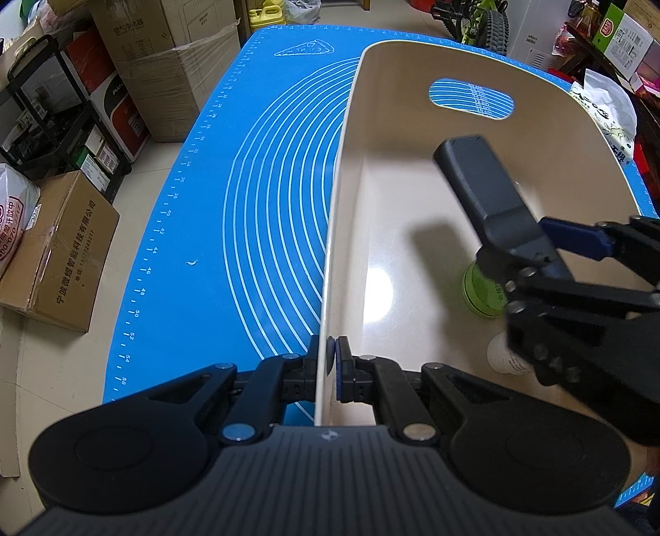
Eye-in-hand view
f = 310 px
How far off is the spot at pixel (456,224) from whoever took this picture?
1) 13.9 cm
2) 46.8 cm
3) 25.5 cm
3

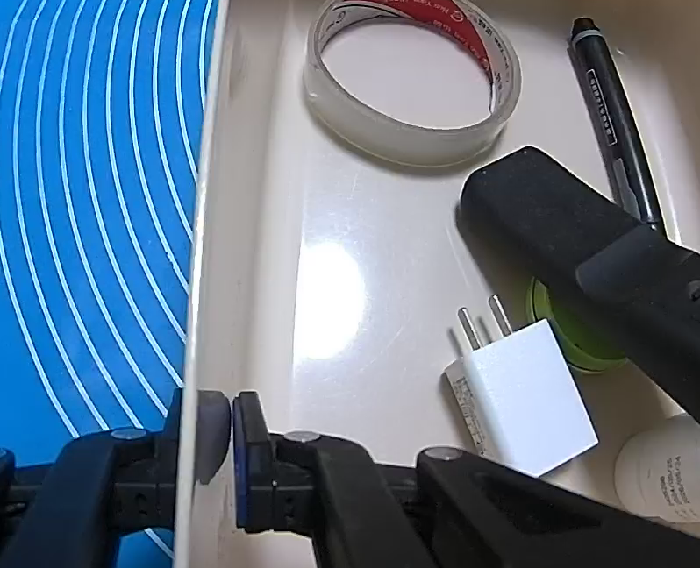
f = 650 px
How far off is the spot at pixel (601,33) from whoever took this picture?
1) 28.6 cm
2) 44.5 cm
1

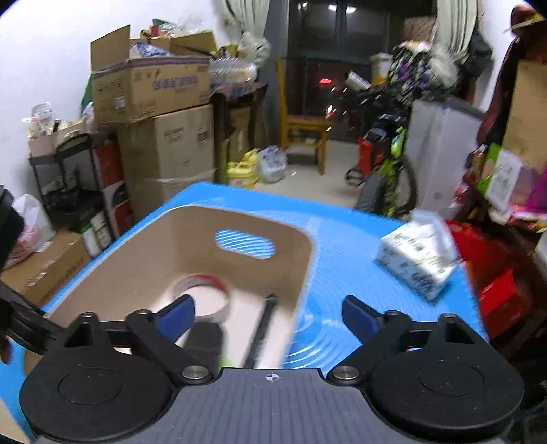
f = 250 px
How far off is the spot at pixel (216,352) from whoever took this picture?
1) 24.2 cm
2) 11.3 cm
1

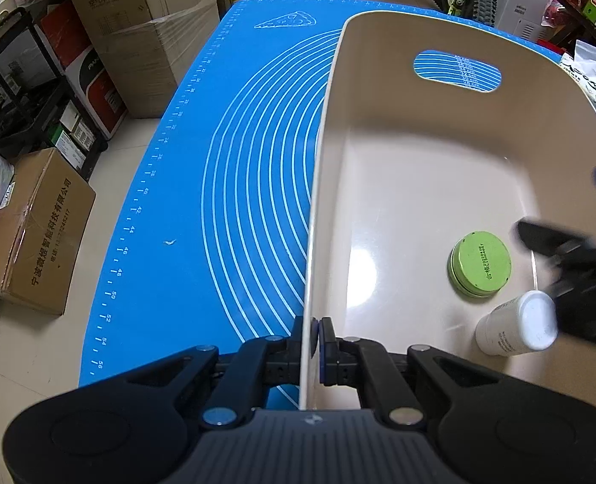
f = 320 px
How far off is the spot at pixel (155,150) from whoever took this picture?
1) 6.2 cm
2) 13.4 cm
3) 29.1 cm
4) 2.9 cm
3

